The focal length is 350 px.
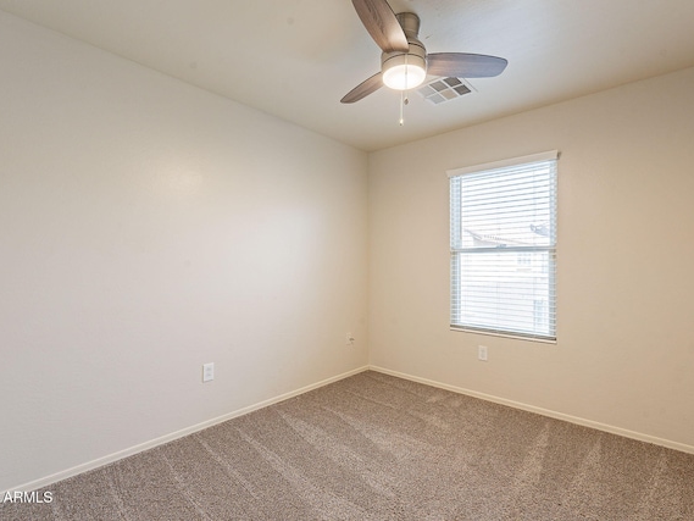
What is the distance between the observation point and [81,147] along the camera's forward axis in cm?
213

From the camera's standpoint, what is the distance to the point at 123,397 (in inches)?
90.3

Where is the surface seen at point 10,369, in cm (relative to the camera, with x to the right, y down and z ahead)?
(-178, 58, 191)

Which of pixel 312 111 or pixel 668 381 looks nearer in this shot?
pixel 668 381

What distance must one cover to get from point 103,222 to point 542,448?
10.4 feet

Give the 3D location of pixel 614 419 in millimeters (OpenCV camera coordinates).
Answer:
(1956, 1159, 2532)

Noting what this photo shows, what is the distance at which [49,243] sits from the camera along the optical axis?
6.67 feet

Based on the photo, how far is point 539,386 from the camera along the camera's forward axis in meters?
2.88

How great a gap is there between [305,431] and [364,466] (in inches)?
24.0

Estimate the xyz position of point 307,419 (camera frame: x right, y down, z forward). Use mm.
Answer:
(-305, 1259, 2809)

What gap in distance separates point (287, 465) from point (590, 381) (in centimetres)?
229

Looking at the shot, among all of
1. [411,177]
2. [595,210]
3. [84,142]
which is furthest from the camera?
[411,177]

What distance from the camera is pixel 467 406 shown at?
3.02 m

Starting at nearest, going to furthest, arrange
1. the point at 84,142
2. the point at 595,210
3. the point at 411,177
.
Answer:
the point at 84,142, the point at 595,210, the point at 411,177

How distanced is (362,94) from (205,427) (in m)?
2.59

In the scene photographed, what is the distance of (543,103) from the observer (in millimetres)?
2789

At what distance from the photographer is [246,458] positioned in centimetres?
225

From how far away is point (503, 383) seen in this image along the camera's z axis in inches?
121

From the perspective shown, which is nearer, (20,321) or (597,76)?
(20,321)

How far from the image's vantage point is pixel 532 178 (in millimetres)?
2940

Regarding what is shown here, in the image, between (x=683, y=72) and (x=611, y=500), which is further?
(x=683, y=72)

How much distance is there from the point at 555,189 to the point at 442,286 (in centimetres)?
129

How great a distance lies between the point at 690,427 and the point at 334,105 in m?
3.41
